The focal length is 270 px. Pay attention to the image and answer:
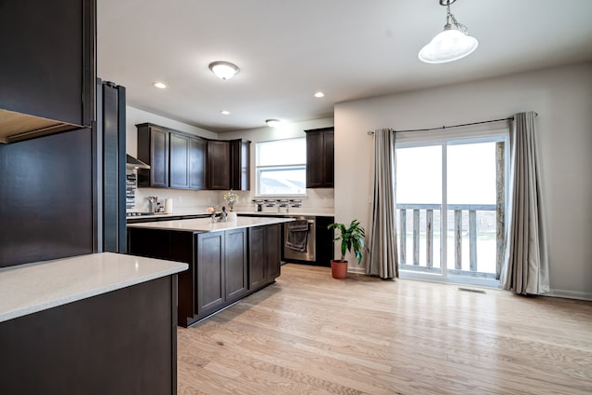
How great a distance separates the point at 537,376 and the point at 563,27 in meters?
3.00

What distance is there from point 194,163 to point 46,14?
4706 millimetres

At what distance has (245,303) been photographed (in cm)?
305

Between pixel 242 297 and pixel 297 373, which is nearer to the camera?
pixel 297 373

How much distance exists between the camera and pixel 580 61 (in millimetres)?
3118

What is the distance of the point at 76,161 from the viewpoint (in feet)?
4.41

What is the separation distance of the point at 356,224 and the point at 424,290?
1.23 meters

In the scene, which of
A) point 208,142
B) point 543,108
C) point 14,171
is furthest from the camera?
point 208,142

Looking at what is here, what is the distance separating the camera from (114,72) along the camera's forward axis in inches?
132

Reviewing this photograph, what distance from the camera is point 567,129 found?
3.19 m

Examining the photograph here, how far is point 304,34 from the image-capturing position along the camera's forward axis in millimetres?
2619

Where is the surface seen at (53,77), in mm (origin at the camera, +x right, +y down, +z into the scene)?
(-833, -411, 931)

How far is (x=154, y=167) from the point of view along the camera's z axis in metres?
4.68

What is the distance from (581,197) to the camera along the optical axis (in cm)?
315

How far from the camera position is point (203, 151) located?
570 centimetres

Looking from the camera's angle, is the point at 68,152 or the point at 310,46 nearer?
the point at 68,152

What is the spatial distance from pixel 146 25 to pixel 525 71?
170 inches

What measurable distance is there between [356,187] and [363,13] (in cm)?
247

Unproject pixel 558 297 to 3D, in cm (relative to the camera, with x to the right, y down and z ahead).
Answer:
(312, 119, 319)

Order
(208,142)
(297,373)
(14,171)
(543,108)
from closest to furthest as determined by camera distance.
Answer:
(14,171)
(297,373)
(543,108)
(208,142)

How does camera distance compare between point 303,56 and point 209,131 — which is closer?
point 303,56

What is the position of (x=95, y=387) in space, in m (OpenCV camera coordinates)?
(-0.69, 0.65, 0.93)

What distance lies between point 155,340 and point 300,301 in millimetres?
2153
